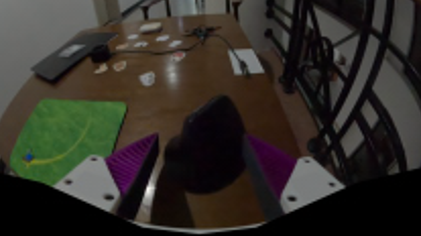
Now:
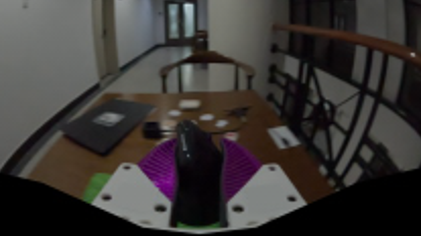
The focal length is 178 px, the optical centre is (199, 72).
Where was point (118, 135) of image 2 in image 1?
[71, 62]
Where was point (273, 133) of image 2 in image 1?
[233, 55]
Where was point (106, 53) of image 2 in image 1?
[106, 1]
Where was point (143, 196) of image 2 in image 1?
on the gripper
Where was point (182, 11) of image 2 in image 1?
out of view
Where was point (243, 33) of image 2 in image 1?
out of view
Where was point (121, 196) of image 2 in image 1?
on the gripper
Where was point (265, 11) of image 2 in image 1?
out of view
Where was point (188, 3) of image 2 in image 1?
out of view
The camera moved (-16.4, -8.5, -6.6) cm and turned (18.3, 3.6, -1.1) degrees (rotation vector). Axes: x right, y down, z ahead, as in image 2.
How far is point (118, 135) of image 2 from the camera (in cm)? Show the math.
Match in image 1: (71, 62)
Lens distortion: too large to triangulate
Depth by eye ≈ 44.1 cm
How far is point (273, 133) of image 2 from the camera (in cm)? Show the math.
Match in image 1: (233, 55)
Lens distortion: too large to triangulate
Depth by eye ≈ 46.3 cm
